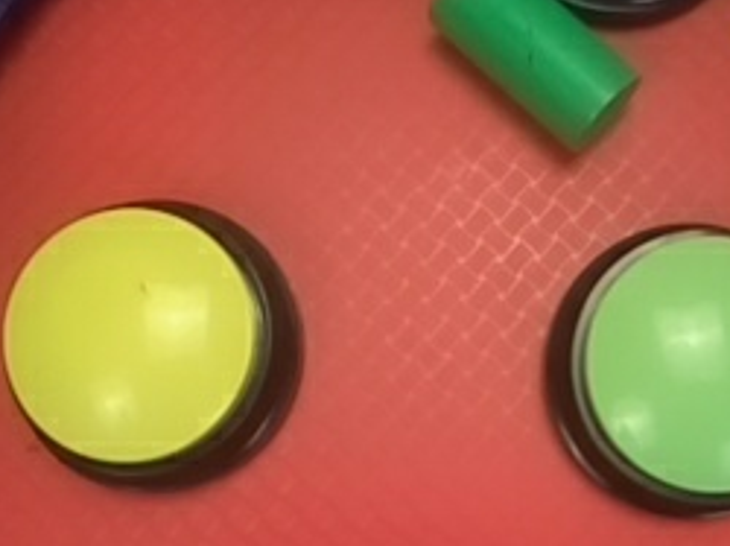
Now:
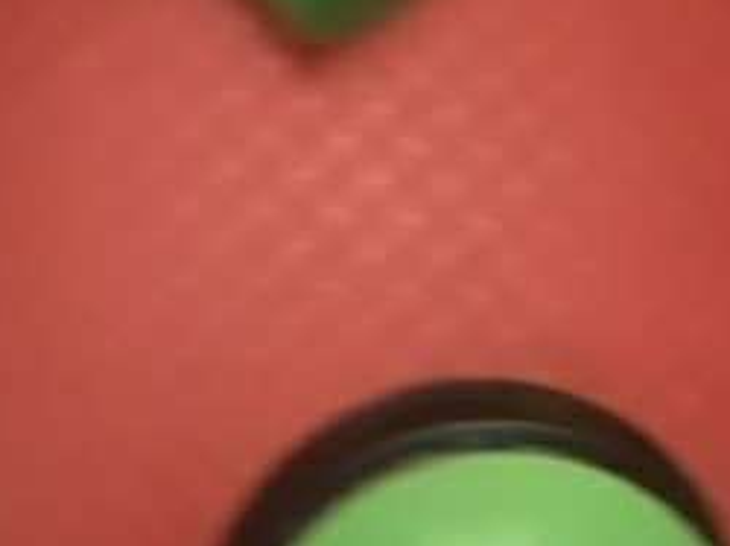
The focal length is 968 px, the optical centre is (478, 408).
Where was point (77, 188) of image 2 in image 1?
[460, 238]
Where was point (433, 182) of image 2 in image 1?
[638, 215]
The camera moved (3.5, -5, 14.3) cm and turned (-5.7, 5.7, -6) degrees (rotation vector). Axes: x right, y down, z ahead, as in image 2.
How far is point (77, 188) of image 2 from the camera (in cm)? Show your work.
Same point in image 1: (460, 238)
Lens distortion: small
With the camera's turn undone = (460, 238) rotated by (5.7, -5.7, 6) degrees = (385, 129)
Disparity in x = 385 − 77 = 308 px
Pixels from centre = 385 − 478 = -93 px
Depth = (focal length × move right − pixels from centre × move ahead) ÷ disparity = (968 × 3.5 − (-93) × 14.3) ÷ 308 = (3388 − (-1329.9)) ÷ 308 = 4717.9 ÷ 308 = 15.3 cm
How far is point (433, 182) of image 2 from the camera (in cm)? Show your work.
Same point in image 1: (638, 215)
Lens distortion: small
With the camera's turn undone = (638, 215) rotated by (5.7, -5.7, 6) degrees = (568, 129)
Disparity in x = 568 − 433 = 135 px
Pixels from centre = 568 − 478 = 90 px
Depth = (focal length × move right − pixels from centre × move ahead) ÷ disparity = (968 × 3.5 − 90 × 14.3) ÷ 135 = (3388 − 1287) ÷ 135 = 2101 ÷ 135 = 15.6 cm
